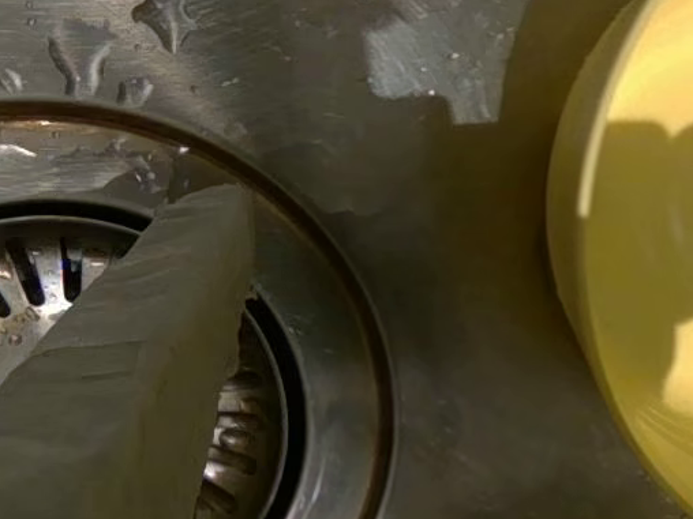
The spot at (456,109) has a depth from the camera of 16 cm.
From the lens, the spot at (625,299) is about 17 cm away.
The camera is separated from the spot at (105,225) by 16 cm.
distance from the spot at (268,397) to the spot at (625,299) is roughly 7 cm
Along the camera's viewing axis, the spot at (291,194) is 16 cm out.
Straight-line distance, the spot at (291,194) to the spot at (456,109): 3 cm.
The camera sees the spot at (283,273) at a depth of 17 cm.
